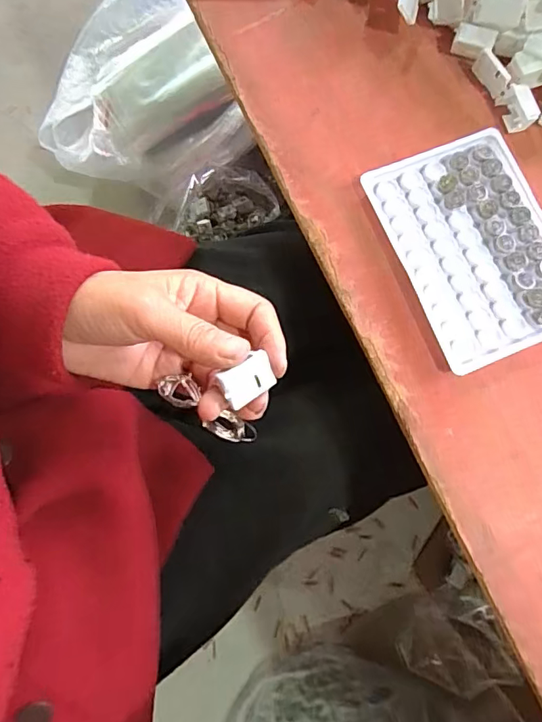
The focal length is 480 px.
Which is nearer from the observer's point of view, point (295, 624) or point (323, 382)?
point (323, 382)

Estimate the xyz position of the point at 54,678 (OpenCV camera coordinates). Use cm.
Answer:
(-12.3, 17.8, 32.1)

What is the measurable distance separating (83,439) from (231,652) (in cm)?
59.1

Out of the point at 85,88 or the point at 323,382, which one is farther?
the point at 85,88

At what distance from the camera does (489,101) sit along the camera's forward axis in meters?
0.286

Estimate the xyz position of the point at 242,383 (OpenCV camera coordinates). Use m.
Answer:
(-0.013, 0.009, 0.242)

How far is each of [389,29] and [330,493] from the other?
31.9cm

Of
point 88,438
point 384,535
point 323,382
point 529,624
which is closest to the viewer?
point 529,624

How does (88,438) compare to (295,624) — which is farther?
(295,624)

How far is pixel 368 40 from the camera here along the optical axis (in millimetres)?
293

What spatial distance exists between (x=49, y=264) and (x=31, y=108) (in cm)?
84.5

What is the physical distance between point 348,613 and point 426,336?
0.632 metres

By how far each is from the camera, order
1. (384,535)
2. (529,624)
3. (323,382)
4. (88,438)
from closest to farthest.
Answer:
(529,624)
(88,438)
(323,382)
(384,535)

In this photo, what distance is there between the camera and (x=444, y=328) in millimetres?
271

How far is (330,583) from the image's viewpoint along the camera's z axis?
30.76 inches

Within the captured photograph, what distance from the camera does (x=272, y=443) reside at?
0.358 meters

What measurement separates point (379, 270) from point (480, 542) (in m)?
0.154

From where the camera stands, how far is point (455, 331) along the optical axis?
0.886 ft

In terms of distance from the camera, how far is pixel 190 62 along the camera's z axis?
2.098ft

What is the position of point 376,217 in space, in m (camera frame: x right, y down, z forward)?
(0.065, -0.089, 0.283)

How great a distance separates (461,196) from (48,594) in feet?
1.110

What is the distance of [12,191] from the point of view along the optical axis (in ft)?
0.907

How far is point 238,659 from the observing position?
784 mm
